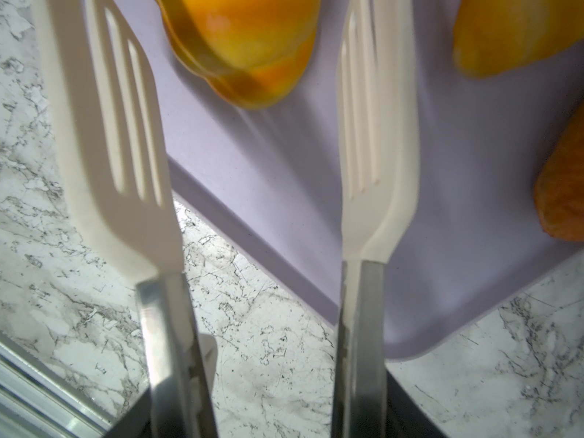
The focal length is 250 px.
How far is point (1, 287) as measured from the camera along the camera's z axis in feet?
0.512

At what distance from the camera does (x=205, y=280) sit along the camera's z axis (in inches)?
6.36

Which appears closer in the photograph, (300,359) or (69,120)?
(69,120)

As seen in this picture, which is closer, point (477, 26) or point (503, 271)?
point (477, 26)

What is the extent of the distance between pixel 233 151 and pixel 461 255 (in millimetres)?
149

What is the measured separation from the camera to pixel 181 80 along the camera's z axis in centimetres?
11.3

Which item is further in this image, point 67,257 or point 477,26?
point 67,257

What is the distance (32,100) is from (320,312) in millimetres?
193

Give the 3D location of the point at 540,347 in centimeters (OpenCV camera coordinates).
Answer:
(18.4, 8.9, 19.9)

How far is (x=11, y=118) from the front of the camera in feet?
0.387

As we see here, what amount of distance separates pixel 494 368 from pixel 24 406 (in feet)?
1.285

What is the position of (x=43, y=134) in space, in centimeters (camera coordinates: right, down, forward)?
(-13.3, -4.2, 12.2)

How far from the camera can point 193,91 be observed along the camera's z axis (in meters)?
0.115

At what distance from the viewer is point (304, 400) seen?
212 millimetres

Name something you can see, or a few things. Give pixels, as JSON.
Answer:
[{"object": "roll", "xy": [243, 49]}]

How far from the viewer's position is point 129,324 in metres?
0.173

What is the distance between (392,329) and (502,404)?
135 mm

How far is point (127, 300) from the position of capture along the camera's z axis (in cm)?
16.5
